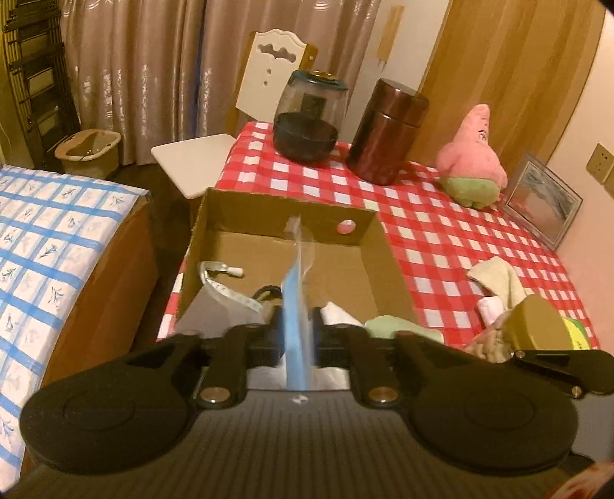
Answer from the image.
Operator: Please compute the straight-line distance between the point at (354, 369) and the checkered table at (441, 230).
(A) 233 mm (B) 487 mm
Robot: (B) 487 mm
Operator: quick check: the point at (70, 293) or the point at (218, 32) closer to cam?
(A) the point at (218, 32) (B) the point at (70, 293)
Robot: (B) the point at (70, 293)
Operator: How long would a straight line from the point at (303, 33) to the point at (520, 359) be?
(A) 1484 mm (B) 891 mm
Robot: (A) 1484 mm
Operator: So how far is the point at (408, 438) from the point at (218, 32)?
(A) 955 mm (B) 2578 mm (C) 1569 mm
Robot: (C) 1569 mm
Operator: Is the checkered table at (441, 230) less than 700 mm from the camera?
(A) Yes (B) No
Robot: (A) Yes
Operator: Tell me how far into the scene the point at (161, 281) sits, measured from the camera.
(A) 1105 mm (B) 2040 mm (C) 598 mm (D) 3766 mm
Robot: (A) 1105 mm
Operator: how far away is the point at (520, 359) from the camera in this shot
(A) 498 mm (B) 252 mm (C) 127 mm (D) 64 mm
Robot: (C) 127 mm
